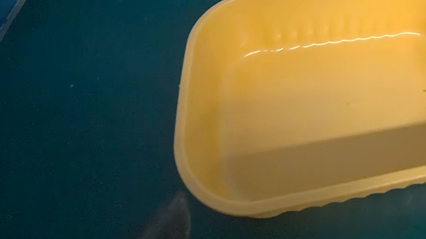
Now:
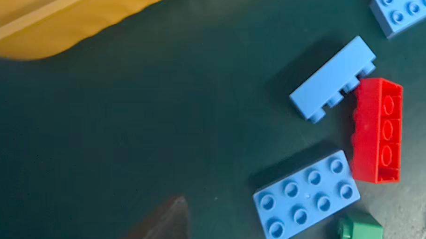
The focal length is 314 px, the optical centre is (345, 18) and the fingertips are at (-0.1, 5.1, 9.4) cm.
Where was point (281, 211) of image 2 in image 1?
out of view
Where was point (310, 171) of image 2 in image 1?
out of view
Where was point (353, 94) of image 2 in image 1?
out of view
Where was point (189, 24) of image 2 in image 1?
[376, 222]
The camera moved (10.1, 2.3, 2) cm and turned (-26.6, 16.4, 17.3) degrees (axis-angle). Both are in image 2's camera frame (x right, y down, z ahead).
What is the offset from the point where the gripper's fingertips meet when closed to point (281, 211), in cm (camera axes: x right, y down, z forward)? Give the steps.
Match in image 1: out of view, so can't triangulate
Depth ≈ 20.0 cm
Right of the camera ≈ -4.1 cm
Down from the camera ≈ 11.4 cm
From the fingertips = (right, down, depth) − fingertips = (-4.1, 11.4, 20.0) − (-0.1, 5.1, 9.4) = (-4.0, 6.3, 10.6) cm
Between the fingers? no
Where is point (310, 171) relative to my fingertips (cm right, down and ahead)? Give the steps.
Match in image 1: out of view, so can't triangulate
Depth ≈ 21.0 cm
Right of the camera ≈ -2.4 cm
Down from the camera ≈ 9.5 cm
From the fingertips = (right, down, depth) − fingertips = (-2.4, 9.5, 21.0) − (-0.1, 5.1, 9.4) = (-2.3, 4.4, 11.6) cm
Between the fingers? no
